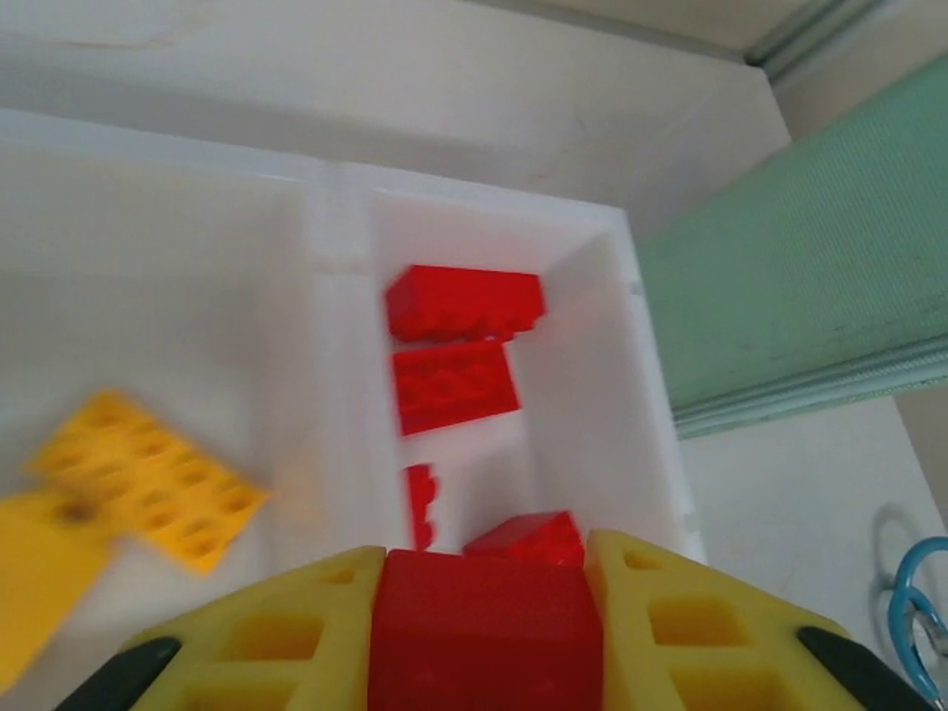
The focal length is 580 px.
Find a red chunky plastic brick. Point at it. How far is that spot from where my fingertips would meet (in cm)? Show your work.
Where the fingertips would meet: pixel (484, 571), depth ≈ 9.4 cm
Red chunky plastic brick: pixel (436, 302), depth ≈ 23.4 cm
Ahead = object depth − fingertip depth = 23.4 − 9.4 = 14.0 cm
Right of the fingertips ≈ -1.7 cm
Down from the fingertips ≈ -5.6 cm
Distance = √(ahead² + right² + down²) = √(14.0² + (-1.7)² + (-5.6)²) = 15.2 cm
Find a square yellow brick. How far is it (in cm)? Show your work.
Pixel: (113, 455)
Edge pixels: (65, 422), (233, 538)
Size in pixels = √((233 − 65)² + (538 − 422)²) = 204 px
Real size ≈ 6.2 cm
Distance = focal length × real size / size in pixels = 580 × 6.2 / 204 = 17.6 cm
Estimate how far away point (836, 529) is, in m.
0.372
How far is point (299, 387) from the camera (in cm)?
17.0
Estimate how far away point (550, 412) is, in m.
0.259
